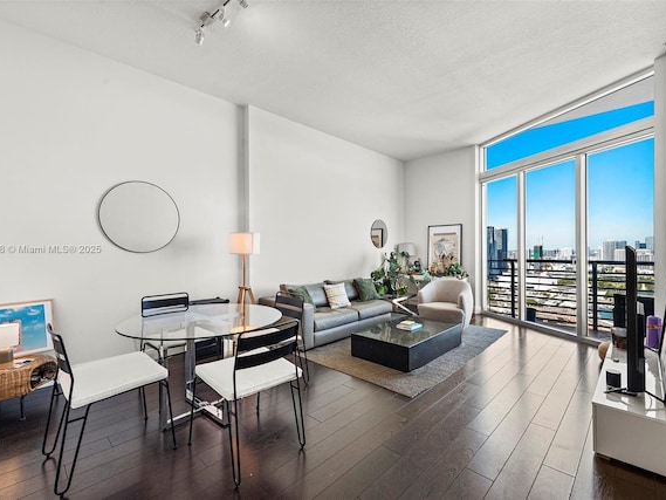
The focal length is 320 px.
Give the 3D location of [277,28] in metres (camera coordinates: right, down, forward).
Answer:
(-0.51, -2.03, 2.95)

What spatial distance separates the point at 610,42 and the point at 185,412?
5119 mm

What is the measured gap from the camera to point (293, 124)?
5.14 metres

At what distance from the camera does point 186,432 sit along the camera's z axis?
7.44 feet

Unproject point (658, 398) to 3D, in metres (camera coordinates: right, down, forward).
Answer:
(2.02, 0.92, 2.06)

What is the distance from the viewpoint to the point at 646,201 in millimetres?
3861

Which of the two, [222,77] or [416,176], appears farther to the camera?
[416,176]

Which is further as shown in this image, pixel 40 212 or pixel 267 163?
pixel 267 163

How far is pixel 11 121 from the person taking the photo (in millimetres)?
2797

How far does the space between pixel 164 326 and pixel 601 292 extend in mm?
5419

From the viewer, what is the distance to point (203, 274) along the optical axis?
4104 millimetres

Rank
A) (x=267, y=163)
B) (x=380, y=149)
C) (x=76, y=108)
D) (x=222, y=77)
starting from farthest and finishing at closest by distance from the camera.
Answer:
(x=380, y=149) → (x=267, y=163) → (x=222, y=77) → (x=76, y=108)

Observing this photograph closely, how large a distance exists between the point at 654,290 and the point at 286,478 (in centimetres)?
428

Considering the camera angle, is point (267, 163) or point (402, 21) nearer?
point (402, 21)

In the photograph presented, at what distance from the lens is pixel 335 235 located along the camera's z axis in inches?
233

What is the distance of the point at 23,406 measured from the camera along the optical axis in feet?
8.43

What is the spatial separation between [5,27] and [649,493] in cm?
570

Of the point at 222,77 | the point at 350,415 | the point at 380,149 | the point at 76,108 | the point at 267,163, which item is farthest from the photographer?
the point at 380,149

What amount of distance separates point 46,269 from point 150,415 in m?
1.76

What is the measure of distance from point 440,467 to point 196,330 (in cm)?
182

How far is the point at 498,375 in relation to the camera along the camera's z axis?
332 cm

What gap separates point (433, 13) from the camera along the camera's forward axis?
277cm

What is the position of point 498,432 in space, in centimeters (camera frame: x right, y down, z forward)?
(116, 129, 231)
